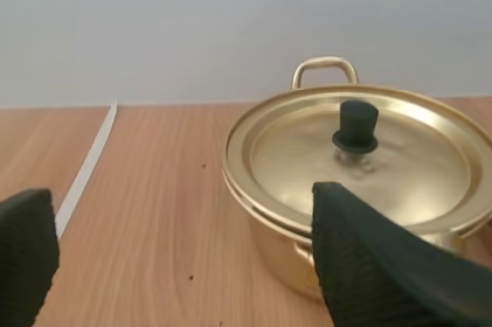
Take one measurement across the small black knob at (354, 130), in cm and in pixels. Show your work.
Real size ≈ 3.2 cm
Opposite edges: (354, 152), (356, 101)
Apparent size = √((356 − 354)² + (152 − 101)²) = 51 px
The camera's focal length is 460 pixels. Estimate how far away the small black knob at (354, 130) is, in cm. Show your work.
Depth = focal length × real size / apparent size = 460 × 3.2 / 51 = 28.9 cm
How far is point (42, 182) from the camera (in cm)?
38.9
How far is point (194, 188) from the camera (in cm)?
37.6
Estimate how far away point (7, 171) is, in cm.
40.5
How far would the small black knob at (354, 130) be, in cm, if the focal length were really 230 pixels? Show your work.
Depth = focal length × real size / apparent size = 230 × 3.2 / 51 = 14.4 cm
